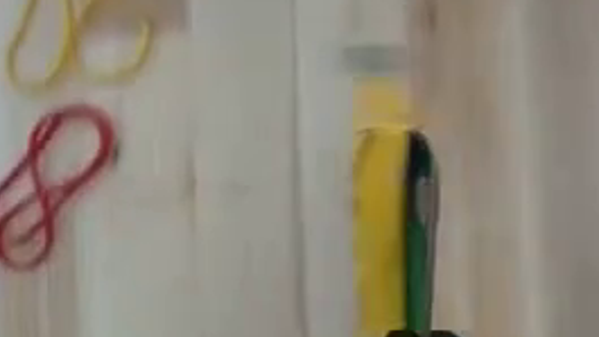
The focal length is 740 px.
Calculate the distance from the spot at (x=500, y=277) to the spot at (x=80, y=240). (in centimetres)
16.9 centimetres.
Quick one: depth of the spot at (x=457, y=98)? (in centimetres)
27.7 centimetres.
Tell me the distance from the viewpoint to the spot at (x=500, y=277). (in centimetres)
26.1 centimetres.
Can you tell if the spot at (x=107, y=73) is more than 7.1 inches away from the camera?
Yes.
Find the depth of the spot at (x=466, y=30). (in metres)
0.280 metres.
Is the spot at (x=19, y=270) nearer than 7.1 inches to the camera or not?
No.
